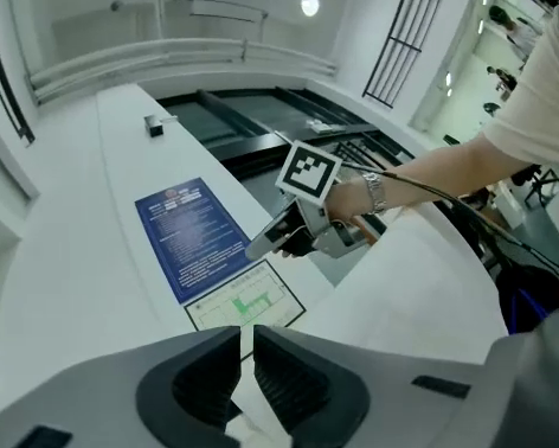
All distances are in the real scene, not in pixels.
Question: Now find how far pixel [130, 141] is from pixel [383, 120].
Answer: 12.9 ft

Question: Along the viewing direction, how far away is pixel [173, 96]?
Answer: 6.9 ft

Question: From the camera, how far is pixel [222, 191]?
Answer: 2.4 ft

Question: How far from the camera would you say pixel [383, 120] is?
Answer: 10.0 ft

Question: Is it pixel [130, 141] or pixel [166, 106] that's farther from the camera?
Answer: pixel [166, 106]

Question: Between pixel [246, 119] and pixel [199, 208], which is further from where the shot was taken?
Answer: pixel [246, 119]

